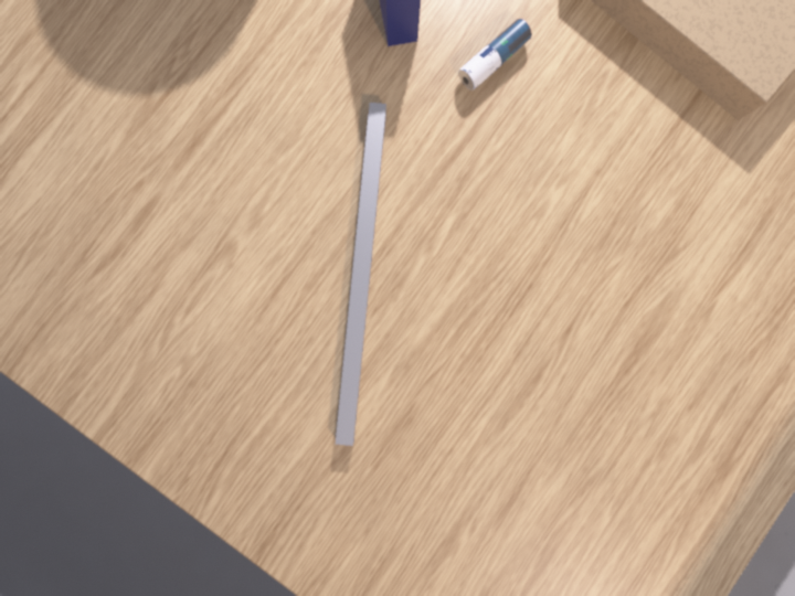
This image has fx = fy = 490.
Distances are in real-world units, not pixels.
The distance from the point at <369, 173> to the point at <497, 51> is 154 millimetres.
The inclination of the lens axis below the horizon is 86°.
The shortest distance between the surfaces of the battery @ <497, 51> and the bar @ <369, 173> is 71 millimetres.
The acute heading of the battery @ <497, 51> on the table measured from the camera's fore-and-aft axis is 45°.
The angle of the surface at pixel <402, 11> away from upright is 0°.
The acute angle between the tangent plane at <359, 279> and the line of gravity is 90°.
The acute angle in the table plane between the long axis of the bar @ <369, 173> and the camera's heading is 3°.
